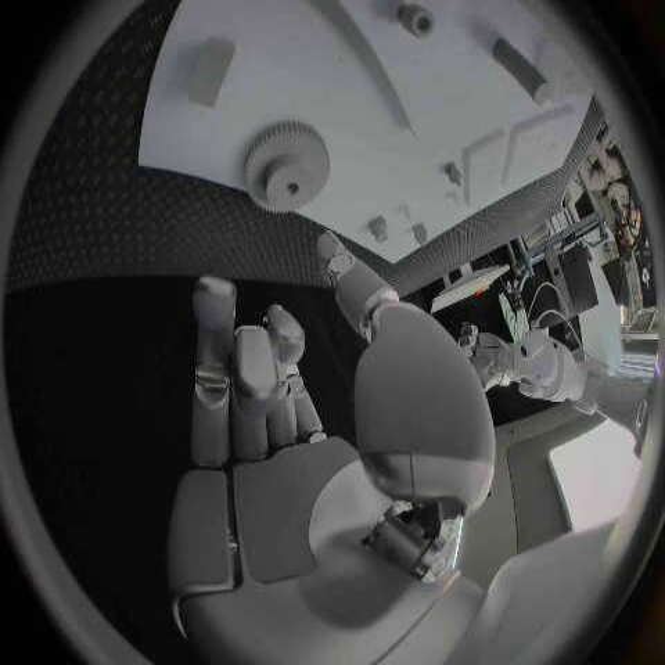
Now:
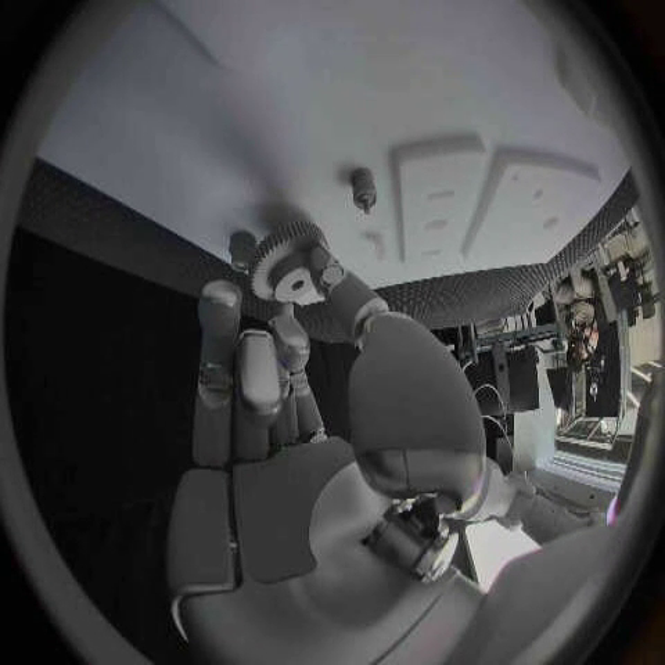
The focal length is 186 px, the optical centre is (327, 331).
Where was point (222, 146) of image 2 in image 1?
[388, 166]
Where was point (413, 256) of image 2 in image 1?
[474, 198]
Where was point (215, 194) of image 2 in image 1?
[372, 194]
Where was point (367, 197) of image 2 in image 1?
[458, 177]
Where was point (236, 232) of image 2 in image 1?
[374, 216]
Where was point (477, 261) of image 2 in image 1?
[513, 184]
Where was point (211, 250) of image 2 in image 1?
[350, 235]
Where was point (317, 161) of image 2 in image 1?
[431, 165]
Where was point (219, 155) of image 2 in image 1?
[384, 171]
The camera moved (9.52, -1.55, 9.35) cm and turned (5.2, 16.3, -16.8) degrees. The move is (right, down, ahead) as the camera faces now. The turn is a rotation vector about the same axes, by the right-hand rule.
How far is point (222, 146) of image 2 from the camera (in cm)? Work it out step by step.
Match in image 1: (388, 166)
Lens distortion: too large to triangulate
Estimated depth ≈ 6.7 cm
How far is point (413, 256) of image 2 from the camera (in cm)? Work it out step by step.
Match in image 1: (474, 198)
Lens distortion: too large to triangulate
Estimated depth ≈ 16.6 cm
